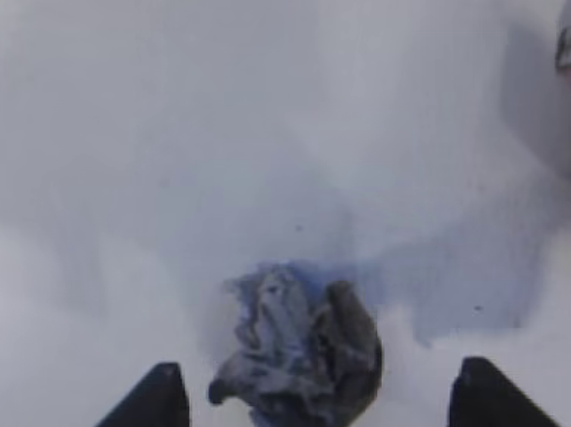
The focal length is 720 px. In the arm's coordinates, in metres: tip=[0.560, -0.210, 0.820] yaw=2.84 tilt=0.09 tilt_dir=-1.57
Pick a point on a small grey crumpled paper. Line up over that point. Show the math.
Small grey crumpled paper: at (298, 356)
Where the gripper would land: (313, 381)
Gap right in the image ≈ -0.003 m
Gap up in the image ≈ 0.005 m
Image right, in the arm's axes = (cos(yaw), sin(yaw)) = (cos(2.84), sin(2.84)) = (-0.955, 0.297)
Image up, in the arm's axes = (-sin(yaw), cos(yaw)) = (-0.297, -0.955)
Move = gap right × image right + gap up × image up = -0.003 × (-0.955, 0.297) + 0.005 × (-0.297, -0.955) = (0.001, -0.006) m
New position = tip + move = (0.560, -0.210) + (0.001, -0.006) = (0.561, -0.216) m
Distance to move = √(0.001² + (-0.006)²) = 0.006 m
Already lined up (within 0.02 m)? 0.006 < 0.02, so yes
